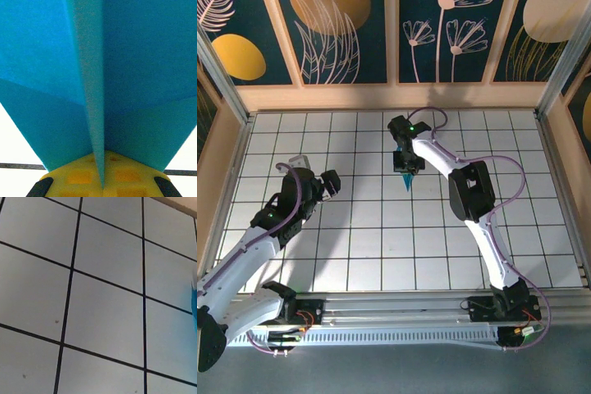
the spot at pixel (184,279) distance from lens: 18.7 in.
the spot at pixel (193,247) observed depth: 20.7 in.
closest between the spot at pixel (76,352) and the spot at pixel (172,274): The spot at pixel (76,352).
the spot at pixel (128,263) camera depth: 17.2 in.
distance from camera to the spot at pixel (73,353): 12.8 in.
